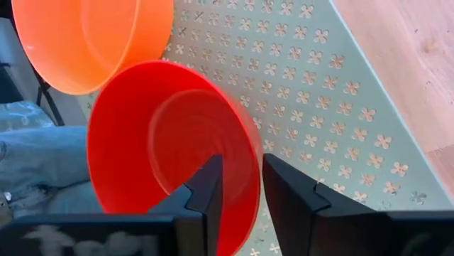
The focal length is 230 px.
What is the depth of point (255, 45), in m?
0.140
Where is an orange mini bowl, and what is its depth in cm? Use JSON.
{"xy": [87, 38], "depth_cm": 19.8}
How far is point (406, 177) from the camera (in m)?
0.117
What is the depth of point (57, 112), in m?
1.838
